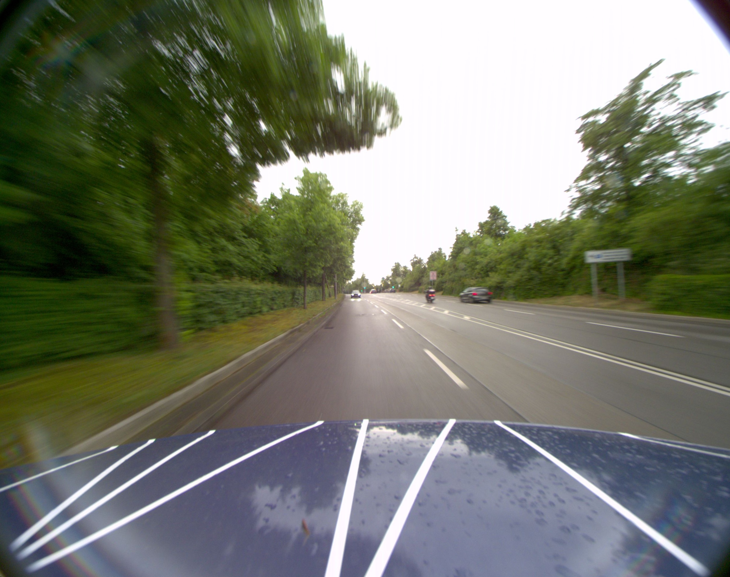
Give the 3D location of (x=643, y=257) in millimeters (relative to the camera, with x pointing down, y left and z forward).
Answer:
(-1728, -13988, 12933)

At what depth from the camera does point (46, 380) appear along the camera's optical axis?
10.5 ft

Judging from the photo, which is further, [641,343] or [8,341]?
[641,343]

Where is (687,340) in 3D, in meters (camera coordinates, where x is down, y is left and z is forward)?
(1.33, -8.68, 6.92)

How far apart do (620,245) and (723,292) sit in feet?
22.1

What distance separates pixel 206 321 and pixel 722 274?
17007 mm

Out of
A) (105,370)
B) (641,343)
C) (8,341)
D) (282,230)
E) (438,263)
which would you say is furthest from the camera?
(438,263)

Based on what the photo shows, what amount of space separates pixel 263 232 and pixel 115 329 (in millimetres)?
16707

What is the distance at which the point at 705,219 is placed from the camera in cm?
991

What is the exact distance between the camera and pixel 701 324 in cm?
884

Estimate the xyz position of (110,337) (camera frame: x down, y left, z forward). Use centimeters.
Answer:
(70, 388, 388)

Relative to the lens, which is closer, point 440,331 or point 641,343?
point 641,343

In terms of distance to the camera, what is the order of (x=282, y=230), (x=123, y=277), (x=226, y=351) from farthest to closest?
(x=282, y=230) > (x=123, y=277) > (x=226, y=351)

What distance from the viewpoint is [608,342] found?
7156mm

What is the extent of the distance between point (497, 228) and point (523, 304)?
42247 mm

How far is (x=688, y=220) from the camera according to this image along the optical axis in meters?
10.0

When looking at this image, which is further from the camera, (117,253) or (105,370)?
(117,253)

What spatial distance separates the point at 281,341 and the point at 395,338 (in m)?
3.68

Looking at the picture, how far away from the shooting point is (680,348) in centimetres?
624

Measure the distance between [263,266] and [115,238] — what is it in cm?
1034

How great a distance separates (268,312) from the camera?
1091cm

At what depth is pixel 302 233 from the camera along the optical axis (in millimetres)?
15209

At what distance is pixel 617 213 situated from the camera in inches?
567
